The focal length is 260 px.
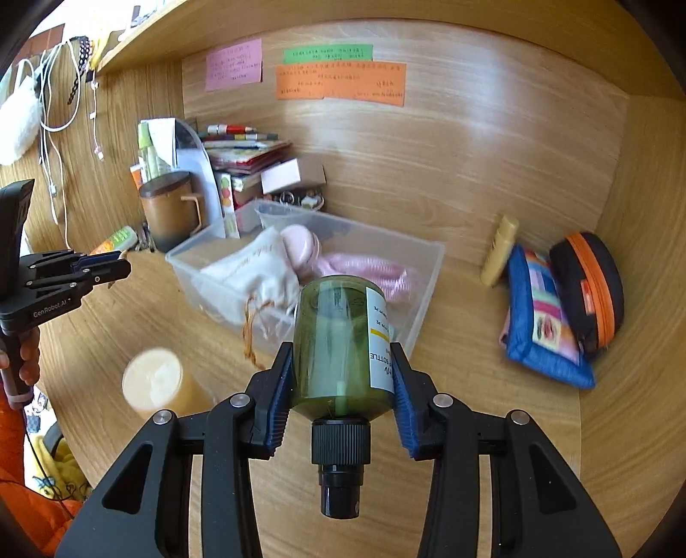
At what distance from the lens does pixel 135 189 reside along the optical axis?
39.3 cm

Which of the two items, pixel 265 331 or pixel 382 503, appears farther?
pixel 265 331

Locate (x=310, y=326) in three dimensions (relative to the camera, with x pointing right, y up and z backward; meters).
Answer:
(-0.011, -0.016, -0.102)

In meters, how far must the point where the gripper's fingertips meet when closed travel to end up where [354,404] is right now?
0.05

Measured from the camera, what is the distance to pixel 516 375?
0.23 m

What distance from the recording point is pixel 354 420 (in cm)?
8.2

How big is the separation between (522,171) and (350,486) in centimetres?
37.5

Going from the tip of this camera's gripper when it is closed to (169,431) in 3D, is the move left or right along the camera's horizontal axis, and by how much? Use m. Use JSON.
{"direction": "left", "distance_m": 0.050}

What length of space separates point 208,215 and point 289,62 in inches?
11.15

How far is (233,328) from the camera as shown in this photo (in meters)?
0.26

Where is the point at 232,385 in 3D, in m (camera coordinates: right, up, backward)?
(-0.097, -0.091, -0.216)

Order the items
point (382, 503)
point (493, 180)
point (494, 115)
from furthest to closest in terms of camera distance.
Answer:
point (493, 180), point (494, 115), point (382, 503)

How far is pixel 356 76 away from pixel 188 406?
1.366ft

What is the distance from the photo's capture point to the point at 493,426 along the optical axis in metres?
0.07

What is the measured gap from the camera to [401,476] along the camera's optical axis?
161mm

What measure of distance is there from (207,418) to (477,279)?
0.38 meters

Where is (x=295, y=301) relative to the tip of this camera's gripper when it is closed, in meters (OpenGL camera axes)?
(-0.042, 0.022, -0.124)

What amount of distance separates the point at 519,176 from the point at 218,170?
42.6cm

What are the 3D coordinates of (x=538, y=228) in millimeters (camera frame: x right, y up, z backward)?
(283, 82, -292)

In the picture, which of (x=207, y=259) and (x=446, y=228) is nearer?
(x=207, y=259)

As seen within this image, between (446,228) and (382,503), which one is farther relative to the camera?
(446,228)

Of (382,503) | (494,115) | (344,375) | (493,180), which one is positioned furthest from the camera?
(493,180)

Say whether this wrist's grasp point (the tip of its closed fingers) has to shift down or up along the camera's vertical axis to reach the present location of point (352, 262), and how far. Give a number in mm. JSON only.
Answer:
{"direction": "up", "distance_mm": 57}

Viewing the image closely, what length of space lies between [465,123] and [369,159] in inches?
5.89

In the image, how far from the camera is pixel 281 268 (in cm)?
24.7

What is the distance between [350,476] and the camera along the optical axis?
0.07 m

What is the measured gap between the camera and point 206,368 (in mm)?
227
